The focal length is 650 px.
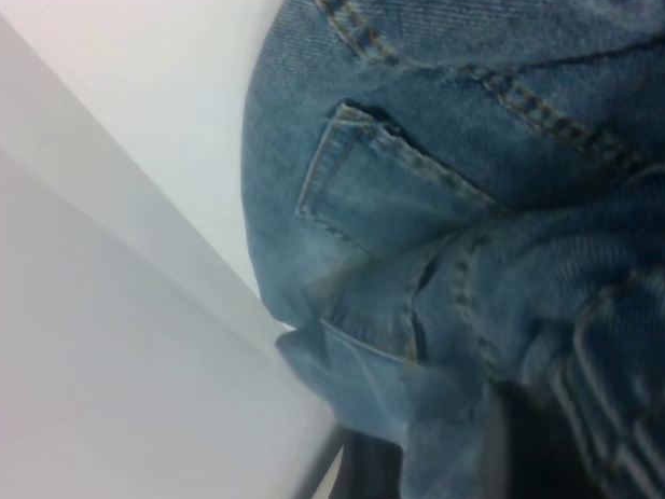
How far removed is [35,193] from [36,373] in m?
0.143

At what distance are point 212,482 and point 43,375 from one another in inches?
13.31

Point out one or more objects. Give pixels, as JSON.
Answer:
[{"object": "patch pocket", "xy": [388, 192]}]

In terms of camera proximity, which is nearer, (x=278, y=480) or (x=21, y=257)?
(x=21, y=257)

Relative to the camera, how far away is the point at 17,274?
42.8cm

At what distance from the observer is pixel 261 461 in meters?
0.856

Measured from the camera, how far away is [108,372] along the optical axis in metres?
0.547

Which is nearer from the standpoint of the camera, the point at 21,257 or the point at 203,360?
the point at 21,257

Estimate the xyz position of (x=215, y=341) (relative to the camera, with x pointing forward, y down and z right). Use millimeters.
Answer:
(661, 93, -118)

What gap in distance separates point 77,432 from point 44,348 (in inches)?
4.04

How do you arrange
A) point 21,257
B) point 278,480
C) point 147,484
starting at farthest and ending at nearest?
point 278,480, point 147,484, point 21,257

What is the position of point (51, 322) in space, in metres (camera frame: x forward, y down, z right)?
(0.473, 0.053, -0.202)

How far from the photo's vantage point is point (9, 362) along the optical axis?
0.457 metres

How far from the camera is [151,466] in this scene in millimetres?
649

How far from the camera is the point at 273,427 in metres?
0.848

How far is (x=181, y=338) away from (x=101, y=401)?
0.301 feet

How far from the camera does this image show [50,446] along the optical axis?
0.522 m

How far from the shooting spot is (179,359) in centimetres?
62.4
